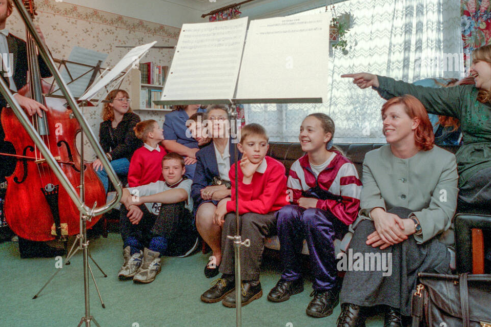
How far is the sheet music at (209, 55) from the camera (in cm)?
111.1
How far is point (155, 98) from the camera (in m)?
4.201
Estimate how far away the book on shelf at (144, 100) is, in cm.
411.7
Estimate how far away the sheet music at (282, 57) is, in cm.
103.1
